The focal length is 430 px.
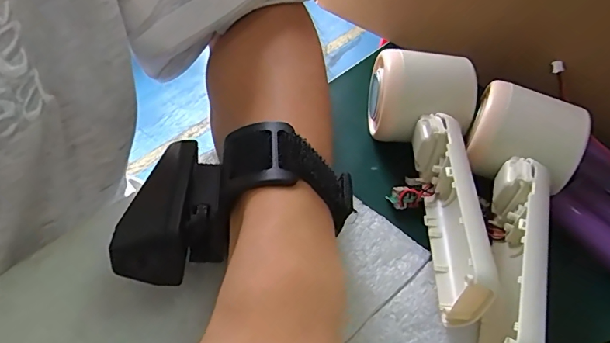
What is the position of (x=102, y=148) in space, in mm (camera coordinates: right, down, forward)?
(-105, -12, 232)

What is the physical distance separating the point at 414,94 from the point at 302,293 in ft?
0.471

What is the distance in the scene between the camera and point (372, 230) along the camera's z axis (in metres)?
0.227

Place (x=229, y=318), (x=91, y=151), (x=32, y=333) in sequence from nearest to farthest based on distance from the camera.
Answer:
(x=229, y=318), (x=32, y=333), (x=91, y=151)

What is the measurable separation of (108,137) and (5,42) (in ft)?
0.227

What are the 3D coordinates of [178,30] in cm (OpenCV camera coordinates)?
(-6.8, -7.6, 23.6)

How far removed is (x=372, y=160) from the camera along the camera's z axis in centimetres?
27.2

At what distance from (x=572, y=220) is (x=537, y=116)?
0.060 meters

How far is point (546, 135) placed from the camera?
0.237m

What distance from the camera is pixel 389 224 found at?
0.758 ft

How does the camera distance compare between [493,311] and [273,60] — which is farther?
[273,60]

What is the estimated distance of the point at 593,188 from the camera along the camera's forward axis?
24.4 centimetres

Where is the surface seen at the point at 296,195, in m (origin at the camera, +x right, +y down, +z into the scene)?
(-0.003, 0.009, 0.170)

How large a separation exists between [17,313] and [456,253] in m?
0.202

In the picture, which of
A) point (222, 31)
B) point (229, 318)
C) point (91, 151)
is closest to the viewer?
point (229, 318)

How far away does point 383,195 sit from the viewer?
257 mm

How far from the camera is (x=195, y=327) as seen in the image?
7.81 inches

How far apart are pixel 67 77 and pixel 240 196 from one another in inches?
4.15

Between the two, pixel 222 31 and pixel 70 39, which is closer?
pixel 70 39

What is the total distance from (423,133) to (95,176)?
0.177 m

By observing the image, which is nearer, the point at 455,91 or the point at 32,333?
the point at 32,333

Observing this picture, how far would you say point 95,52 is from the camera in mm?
202

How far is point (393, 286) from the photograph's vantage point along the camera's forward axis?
0.681 feet
